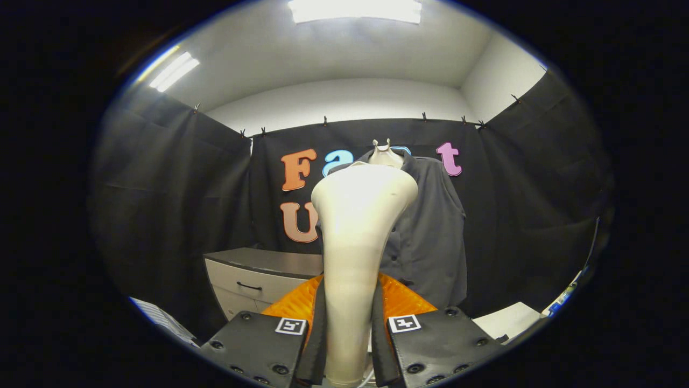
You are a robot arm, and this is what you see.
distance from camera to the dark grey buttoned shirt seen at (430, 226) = 486 mm
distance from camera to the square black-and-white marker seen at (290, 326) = 59 mm
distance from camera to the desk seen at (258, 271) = 521 mm
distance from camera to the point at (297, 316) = 75 mm
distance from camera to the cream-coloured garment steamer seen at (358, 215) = 124 mm
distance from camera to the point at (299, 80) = 1881 mm
